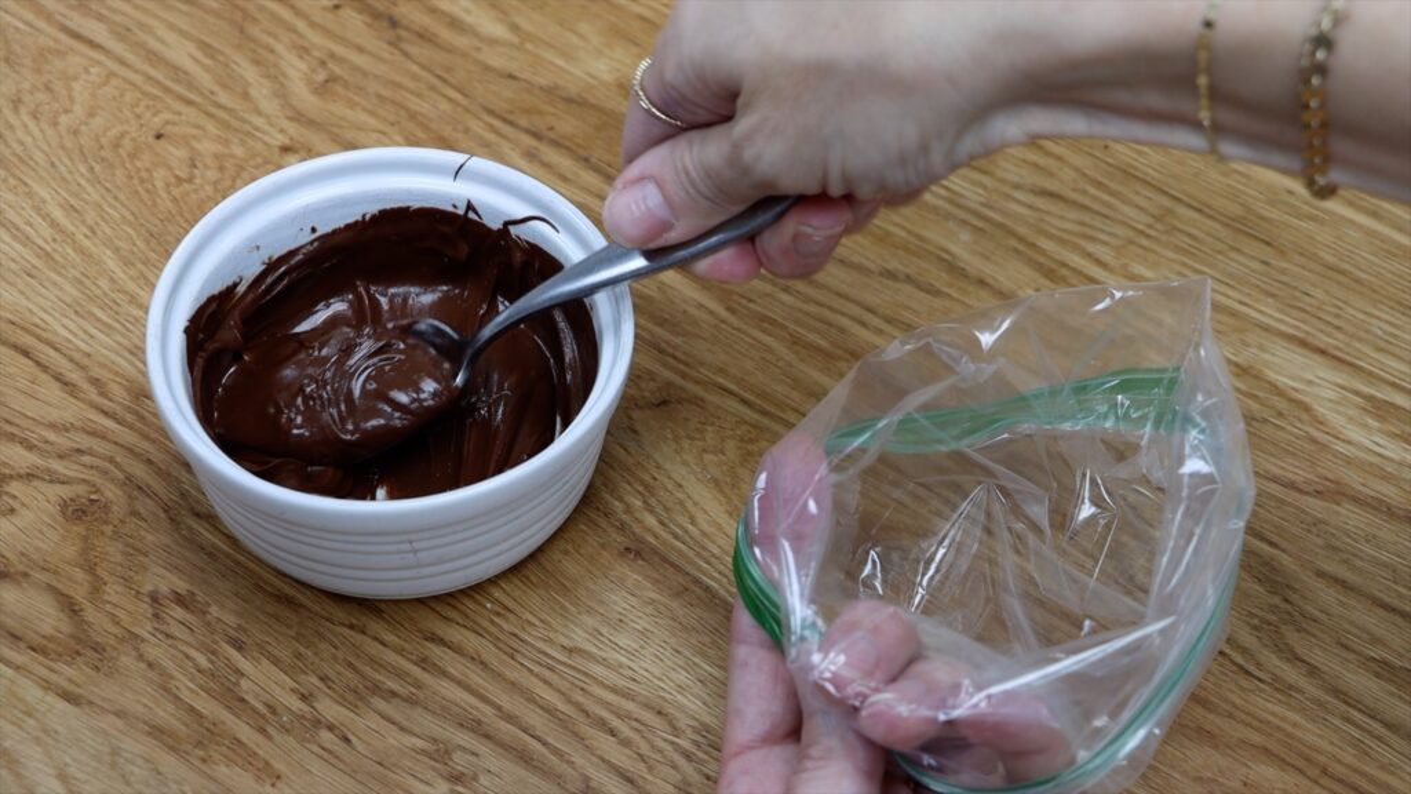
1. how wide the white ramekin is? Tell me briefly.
roughly 3.7 inches
